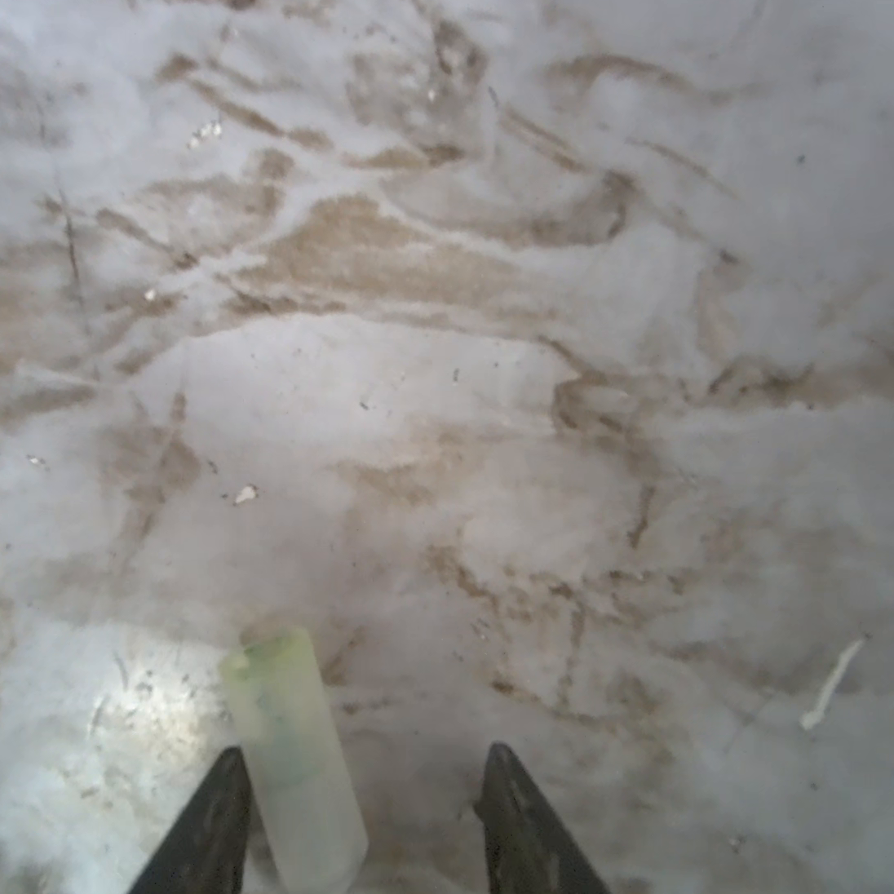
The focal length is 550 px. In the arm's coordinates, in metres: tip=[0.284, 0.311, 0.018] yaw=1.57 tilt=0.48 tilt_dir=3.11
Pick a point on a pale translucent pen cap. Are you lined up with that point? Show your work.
Pale translucent pen cap: at (297, 766)
Where the gripper would land: (372, 769)
Gap right in the picture ≈ -0.013 m
Gap up in the picture ≈ 0.002 m
Picture right, in the arm's axes = (cos(yaw), sin(yaw)) = (cos(1.57), sin(1.57)) = (0.001, 1.000)
Picture up, in the arm's axes = (-sin(yaw), cos(yaw)) = (-1.000, 0.001)
Move = gap right × picture right + gap up × picture up = -0.013 × (0.001, 1.000) + 0.002 × (-1.000, 0.001) = (-0.002, -0.013) m
Goal = tip + move = (0.284, 0.311) + (-0.002, -0.013) = (0.282, 0.298) m
Distance to move = √((-0.002)² + (-0.013)²) = 0.013 m
Lined up (within 0.02 m)? 0.013 < 0.02, so yes
